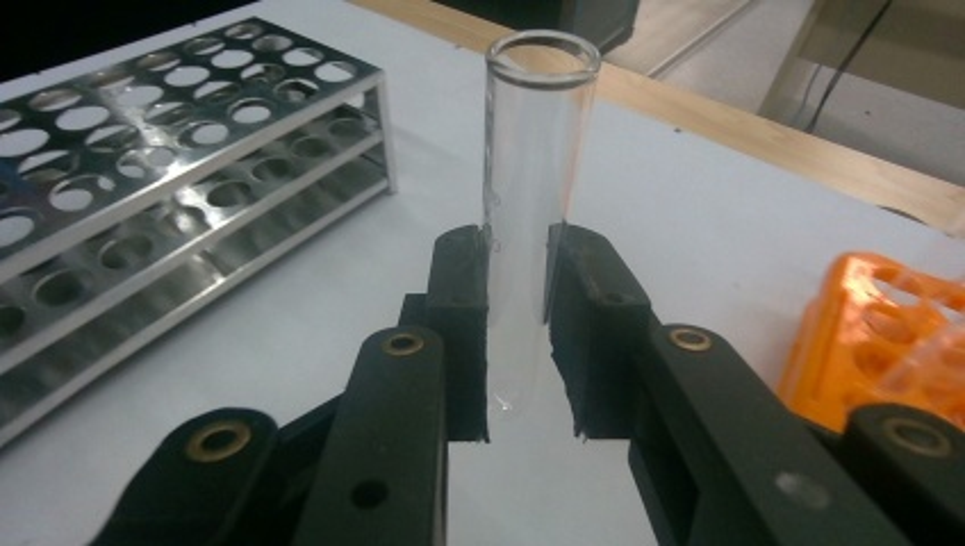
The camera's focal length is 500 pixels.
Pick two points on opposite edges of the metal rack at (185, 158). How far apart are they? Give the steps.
Real span ≈ 11.4 cm
Edges: (74, 79), (216, 296)
Span in pixels = √((216 − 74)² + (296 − 79)²) = 259 px
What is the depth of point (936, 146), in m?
1.640
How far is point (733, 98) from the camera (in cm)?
177.4
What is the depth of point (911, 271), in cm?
19.6
